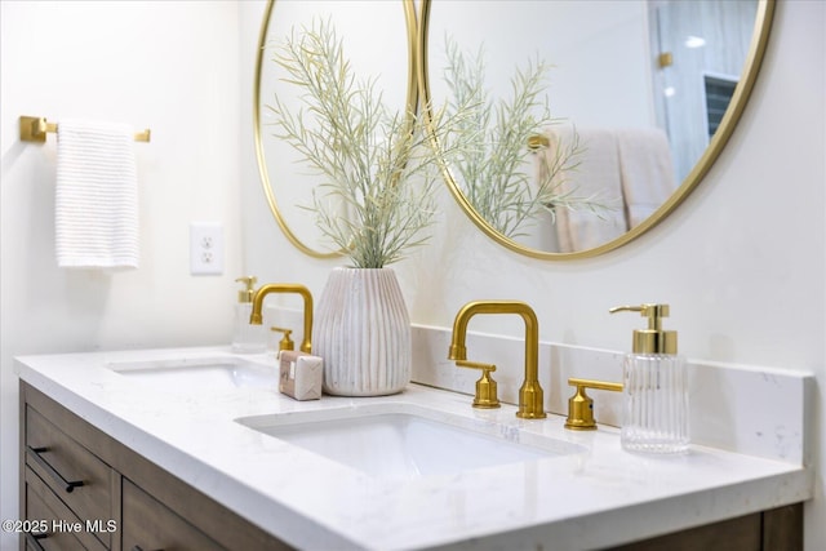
[request] In three-dimensional space, how far apart are the gold dispenser pump seen at column 654, row 387 and the fluted white ceramic vase seen at column 363, row 333? In meters, please. Round it. Digits only.
[reply] 0.5
[request] In the real world, how long is the sink basin seen at column 407, row 440? In meters, please. Round it. Digits only.
[reply] 0.5
[request] How long is the outlet cover plate seen at column 205, row 248 from one end to the other? In meters, please. Round it. Digits only.
[reply] 0.1
[request] What distance separates the green foliage arrangement seen at column 358, row 151 from the camera? In meters, please. Round it. Digits only.
[reply] 2.0
